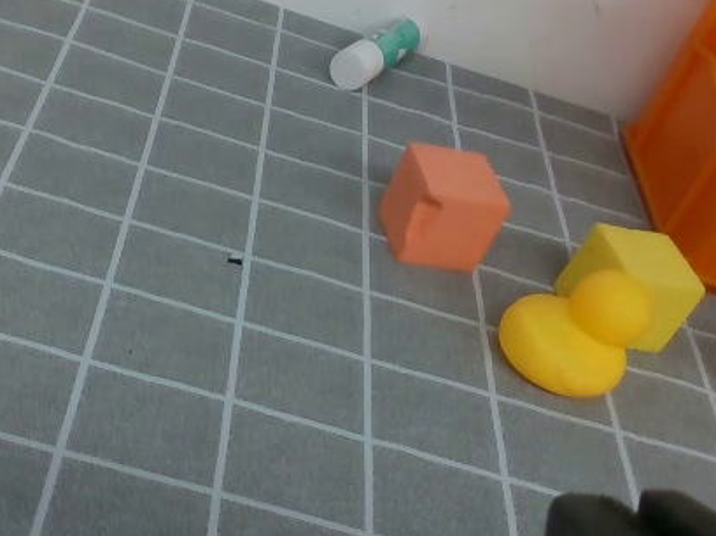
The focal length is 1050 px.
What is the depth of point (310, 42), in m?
0.591
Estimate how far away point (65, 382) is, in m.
0.346
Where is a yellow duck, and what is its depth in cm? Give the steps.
Pixel: (564, 342)
Opposite edges: (513, 364), (652, 312)
Span in the image = √((652 − 513)² + (364 − 312)²) = 148 px
True span ≈ 5.4 cm
Depth = focal length × true span ÷ span in the image = 1050 × 5.4 ÷ 148 = 38.3 cm
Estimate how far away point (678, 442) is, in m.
0.412
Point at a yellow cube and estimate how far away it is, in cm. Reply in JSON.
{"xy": [646, 254], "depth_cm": 42.9}
